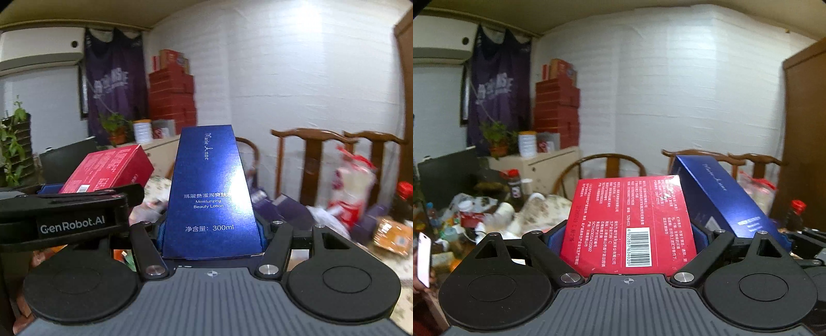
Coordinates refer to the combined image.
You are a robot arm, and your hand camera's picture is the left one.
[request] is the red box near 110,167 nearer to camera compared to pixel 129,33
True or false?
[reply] True
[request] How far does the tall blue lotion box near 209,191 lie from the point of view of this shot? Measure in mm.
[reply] 125 millimeters
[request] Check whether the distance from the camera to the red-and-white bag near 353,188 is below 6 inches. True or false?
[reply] False
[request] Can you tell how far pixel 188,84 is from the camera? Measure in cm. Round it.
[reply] 157 centimeters
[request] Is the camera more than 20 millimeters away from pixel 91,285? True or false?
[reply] True
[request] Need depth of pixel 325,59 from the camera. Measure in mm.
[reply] 993 millimeters
